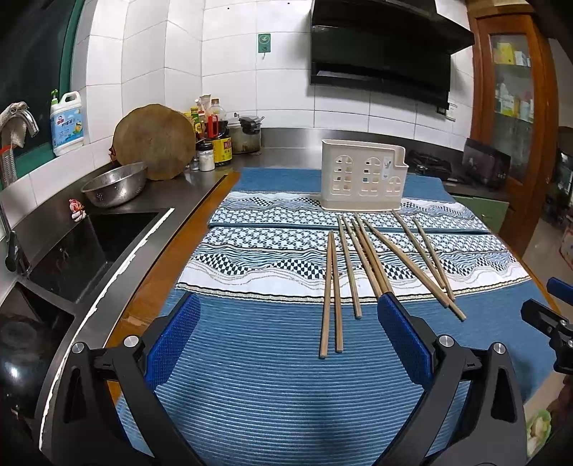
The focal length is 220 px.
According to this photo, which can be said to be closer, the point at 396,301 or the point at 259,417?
the point at 396,301

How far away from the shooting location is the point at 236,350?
0.669ft

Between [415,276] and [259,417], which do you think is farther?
[415,276]

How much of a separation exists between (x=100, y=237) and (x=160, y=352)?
740 millimetres

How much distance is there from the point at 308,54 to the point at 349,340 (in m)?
1.319

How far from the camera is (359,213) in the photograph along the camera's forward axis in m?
0.459

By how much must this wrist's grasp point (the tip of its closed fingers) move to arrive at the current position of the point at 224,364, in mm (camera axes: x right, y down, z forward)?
(-65, 99, 57)

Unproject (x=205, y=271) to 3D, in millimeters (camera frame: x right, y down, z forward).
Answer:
(-123, 59, 305)

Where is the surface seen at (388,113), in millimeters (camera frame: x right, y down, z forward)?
(598, -715, 1101)

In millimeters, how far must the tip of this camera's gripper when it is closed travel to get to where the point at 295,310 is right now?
136

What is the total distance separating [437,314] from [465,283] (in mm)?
103

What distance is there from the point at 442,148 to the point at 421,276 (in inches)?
53.61

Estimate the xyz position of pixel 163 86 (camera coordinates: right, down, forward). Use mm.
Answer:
(-523, -605, 657)

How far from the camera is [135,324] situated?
8.52 inches

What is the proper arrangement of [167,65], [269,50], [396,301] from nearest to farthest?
[396,301]
[167,65]
[269,50]

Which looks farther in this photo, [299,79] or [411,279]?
[299,79]

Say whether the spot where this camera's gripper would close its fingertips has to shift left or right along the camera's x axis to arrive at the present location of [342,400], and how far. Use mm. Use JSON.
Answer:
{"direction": "right", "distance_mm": 49}

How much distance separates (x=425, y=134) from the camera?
1.145 meters

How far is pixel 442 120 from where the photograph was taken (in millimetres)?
1079

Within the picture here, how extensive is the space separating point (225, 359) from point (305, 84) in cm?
128.4

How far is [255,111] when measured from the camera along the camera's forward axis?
1122mm

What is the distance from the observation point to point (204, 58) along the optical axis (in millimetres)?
924

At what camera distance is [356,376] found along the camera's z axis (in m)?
0.176

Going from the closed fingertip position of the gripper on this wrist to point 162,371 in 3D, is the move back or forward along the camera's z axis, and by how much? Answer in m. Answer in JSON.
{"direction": "back", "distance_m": 0.069}

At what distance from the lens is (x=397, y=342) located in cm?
8.0

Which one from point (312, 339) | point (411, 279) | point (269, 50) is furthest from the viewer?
point (269, 50)

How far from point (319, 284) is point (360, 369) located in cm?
12.9
